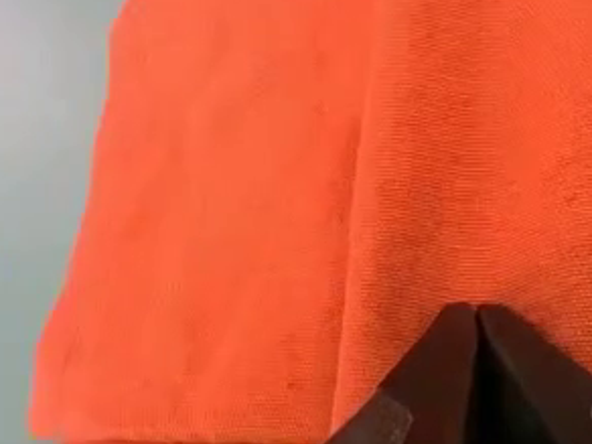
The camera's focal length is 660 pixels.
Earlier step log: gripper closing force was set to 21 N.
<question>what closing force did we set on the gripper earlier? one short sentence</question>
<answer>The gripper closing force was set to 21 N.</answer>
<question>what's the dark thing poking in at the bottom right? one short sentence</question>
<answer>It looks like the tips of the gripper's fingers.</answer>
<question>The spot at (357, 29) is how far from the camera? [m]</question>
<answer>0.146 m.</answer>
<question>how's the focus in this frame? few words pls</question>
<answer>Soft and a bit blurry overall</answer>
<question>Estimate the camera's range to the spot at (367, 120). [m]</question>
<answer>0.130 m.</answer>
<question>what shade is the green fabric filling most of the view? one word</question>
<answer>Orange</answer>
